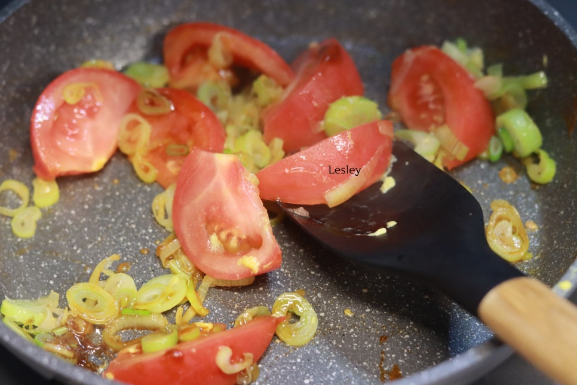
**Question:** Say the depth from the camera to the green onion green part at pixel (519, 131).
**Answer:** ~0.38 metres

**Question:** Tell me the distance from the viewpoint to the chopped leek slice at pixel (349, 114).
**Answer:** ~0.38 metres

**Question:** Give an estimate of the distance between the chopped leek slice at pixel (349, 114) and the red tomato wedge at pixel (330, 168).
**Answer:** ~0.04 metres

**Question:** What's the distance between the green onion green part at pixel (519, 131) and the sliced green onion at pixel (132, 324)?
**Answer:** ~0.18 metres

